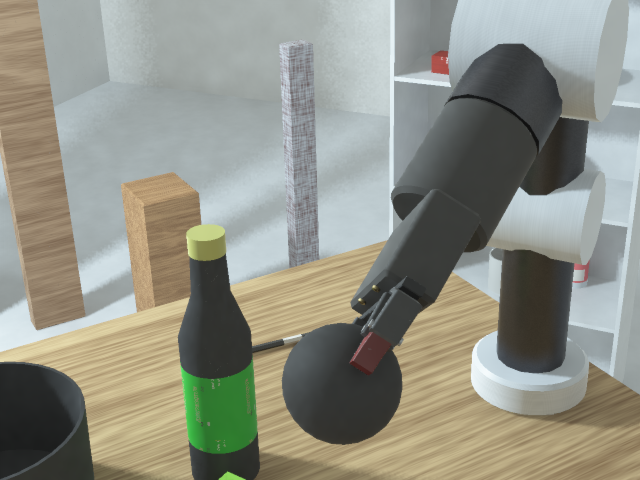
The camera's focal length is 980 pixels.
### Distance from the bottle at pixel (217, 366) to point (609, 198)?
a: 2.915 m
b: 1.519 m
c: 0.791 m
d: 0.412 m
b

### checking depth order, the ball at pixel (339, 386) or the bottle at pixel (217, 366) nearer the camera?
a: the ball
b: the bottle
a

### am i right that point (19, 286) is further from camera than point (155, 153)
a: Yes
b: No
b

### Am I right that point (262, 335) is closer to the camera than point (464, 154), or not?
a: Yes
b: No
b

### From where the camera sits, does point (357, 222) lie nearer than point (609, 198)?
a: Yes
b: No
b

### In this picture, how far from the camera is point (171, 396)?
a: 0.962 m
b: 1.370 m
c: 1.952 m
d: 2.780 m
a

### So how far is the ball at pixel (339, 386) from point (155, 153)?
a: 3.452 m
b: 1.769 m
a

